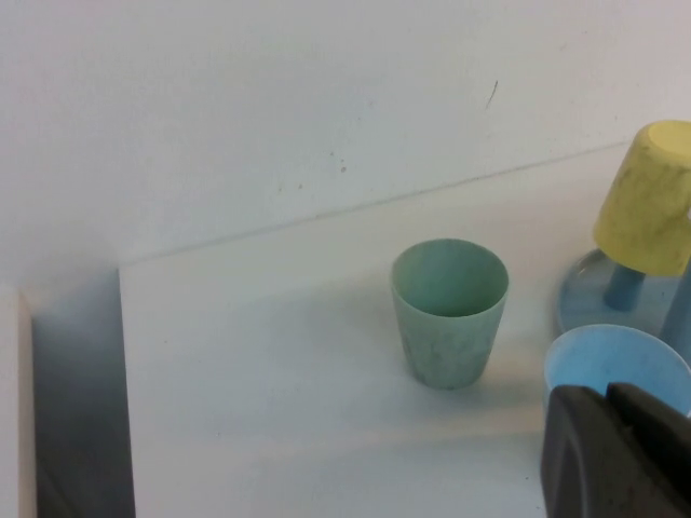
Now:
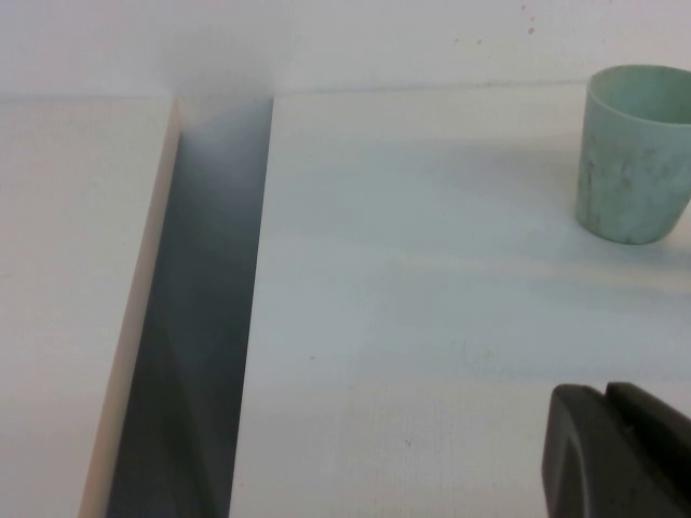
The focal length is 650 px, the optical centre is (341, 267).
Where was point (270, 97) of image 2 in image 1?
[115, 268]
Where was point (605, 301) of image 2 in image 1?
[439, 461]
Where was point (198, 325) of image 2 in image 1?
[90, 470]
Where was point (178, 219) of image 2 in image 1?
[47, 388]
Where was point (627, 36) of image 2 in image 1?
[427, 158]
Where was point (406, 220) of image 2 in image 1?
[263, 403]
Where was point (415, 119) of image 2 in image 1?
[256, 272]
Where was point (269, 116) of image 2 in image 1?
[117, 283]
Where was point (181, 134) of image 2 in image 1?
[33, 320]
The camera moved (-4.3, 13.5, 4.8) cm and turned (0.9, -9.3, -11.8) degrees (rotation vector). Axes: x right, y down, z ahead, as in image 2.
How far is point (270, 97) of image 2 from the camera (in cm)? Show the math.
In image 1: (115, 268)
Lens distortion: small
Corrected for the turn = (115, 268) rotated by (-0.9, 9.3, 11.8) degrees = (231, 244)
Shift in y = 244 - 97 = 147 px
Pixels from centre = 244 - 267 = -23 px
Depth = (focal length × move down - pixels from centre × move ahead) / shift = (650 × 13.5 - (-23) × 4.8) / 147 = (8775 - (-110.4)) / 147 = 8885.4 / 147 = 60.4 cm
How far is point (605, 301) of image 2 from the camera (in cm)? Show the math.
In image 1: (439, 461)
Lens distortion: small
Corrected for the turn = (439, 461) rotated by (-0.9, 9.3, 11.8) degrees = (505, 507)
Shift in y = 507 - 301 = 206 px
Pixels from centre = 507 - 267 = 240 px
Depth = (focal length × move down - pixels from centre × move ahead) / shift = (650 × 13.5 - 240 × 4.8) / 206 = (8775 - 1152) / 206 = 7623 / 206 = 37.0 cm
